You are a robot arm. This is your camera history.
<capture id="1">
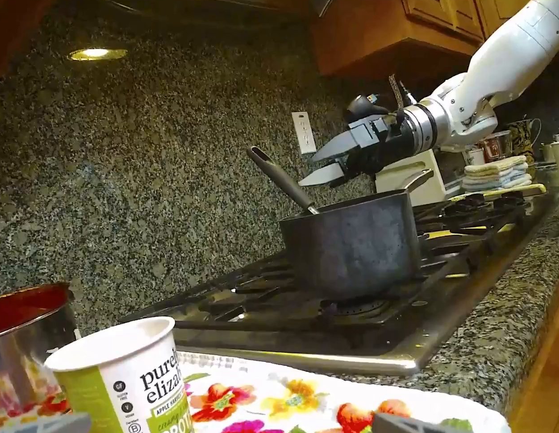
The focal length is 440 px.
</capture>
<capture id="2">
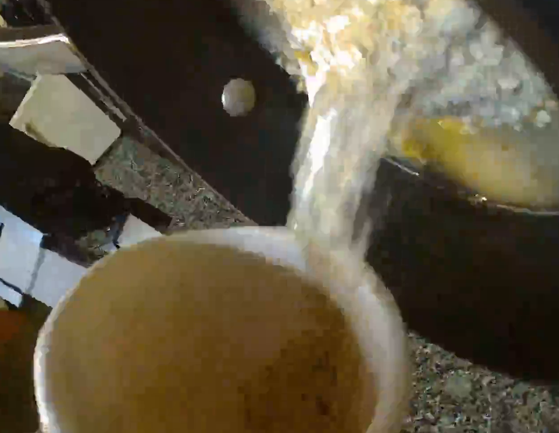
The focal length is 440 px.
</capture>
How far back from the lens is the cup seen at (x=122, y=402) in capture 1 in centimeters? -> Looking through the camera, the cup seen at (x=122, y=402) in capture 1 is about 23.1 cm away.
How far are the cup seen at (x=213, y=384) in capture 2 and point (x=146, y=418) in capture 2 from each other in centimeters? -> Point (x=146, y=418) in capture 2 lies at a distance from the cup seen at (x=213, y=384) in capture 2 of about 2.4 cm.
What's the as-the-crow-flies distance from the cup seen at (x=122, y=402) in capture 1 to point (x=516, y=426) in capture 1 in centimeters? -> The real-world distance between the cup seen at (x=122, y=402) in capture 1 and point (x=516, y=426) in capture 1 is approximately 28.2 cm.
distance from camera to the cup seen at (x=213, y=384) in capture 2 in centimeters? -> Seen from the camera, the cup seen at (x=213, y=384) in capture 2 lies at a depth of 12.9 cm.
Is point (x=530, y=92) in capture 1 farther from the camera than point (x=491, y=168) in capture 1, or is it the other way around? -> Between point (x=491, y=168) in capture 1 and point (x=530, y=92) in capture 1, the one that lies farther from the camera is point (x=530, y=92) in capture 1.
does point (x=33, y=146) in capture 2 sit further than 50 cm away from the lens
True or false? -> False
